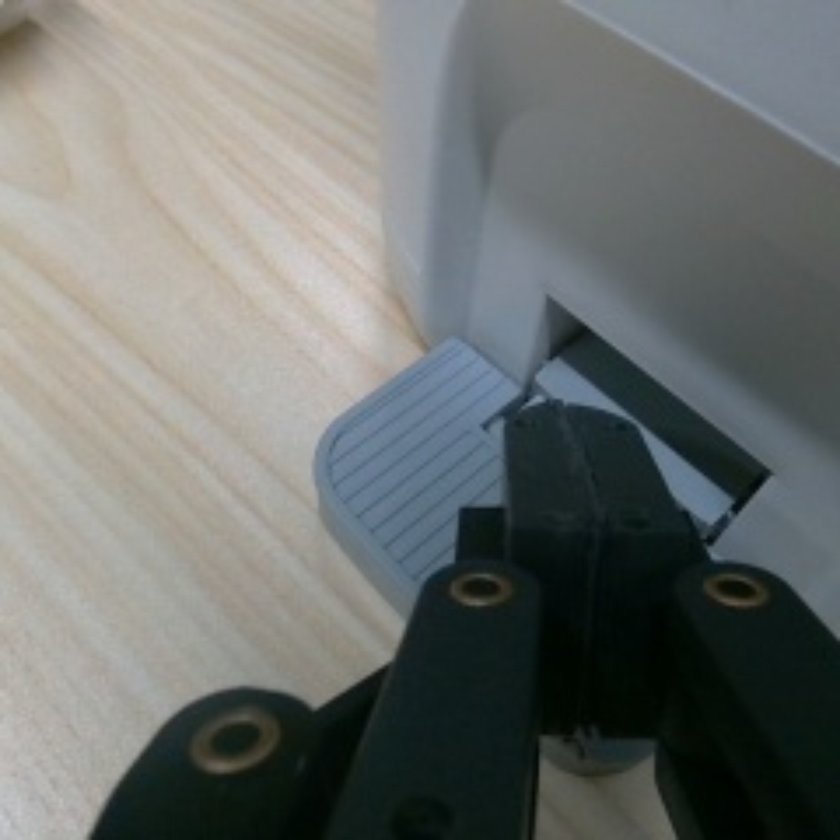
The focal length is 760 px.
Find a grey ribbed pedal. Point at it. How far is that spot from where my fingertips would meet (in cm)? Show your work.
Where the fingertips would meet: pixel (555, 478), depth ~ 11.2 cm
Grey ribbed pedal: pixel (407, 453), depth ~ 11.4 cm
Ahead = object depth - fingertip depth = 11.4 - 11.2 = 0.2 cm
Right of the fingertips ~ -2.2 cm
Down from the fingertips ~ -0.4 cm
Straight-line distance = sqrt(ahead**2 + right**2 + down**2) = sqrt(0.2**2 + (-2.2)**2 + (-0.4)**2) = 2.2 cm
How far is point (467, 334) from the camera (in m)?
0.13
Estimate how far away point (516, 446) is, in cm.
9.2
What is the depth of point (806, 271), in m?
0.07
